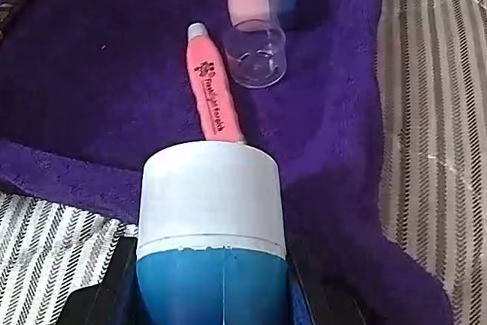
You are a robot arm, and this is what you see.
Q1. Suppose the image is rotated 180 degrees. Which of the pink capsule at (248, 4) or the white cap at (211, 198) would end up nearer the bottom edge?
A1. the pink capsule

Q2. If you read the image row by row starting at the top edge, which of the pink capsule at (248, 4) or the white cap at (211, 198) comes up first?
A2. the pink capsule

Q3. Using a camera frame where z increases straight out from the lens, is the z value of the white cap at (211, 198) larger than that of the pink capsule at (248, 4)?
A3. no

